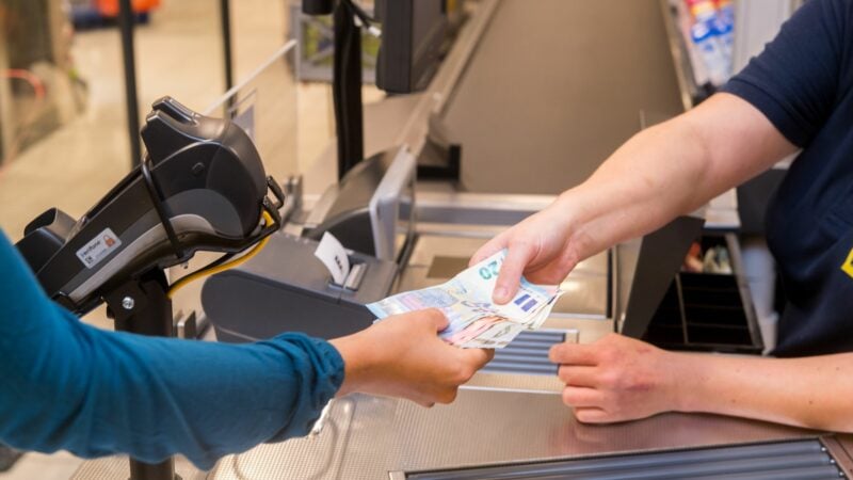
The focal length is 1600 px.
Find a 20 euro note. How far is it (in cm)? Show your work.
Position in the image: (477, 305)
Edge pixels: (368, 305), (551, 305)
Apparent span = 551 − 368 = 183 px
Real span ≈ 15.0 cm
Depth = focal length × real span / apparent span = 1600 × 15.0 / 183 = 131.1 cm
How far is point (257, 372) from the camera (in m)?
1.00
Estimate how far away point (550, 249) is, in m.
1.44
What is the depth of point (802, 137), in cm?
151.3
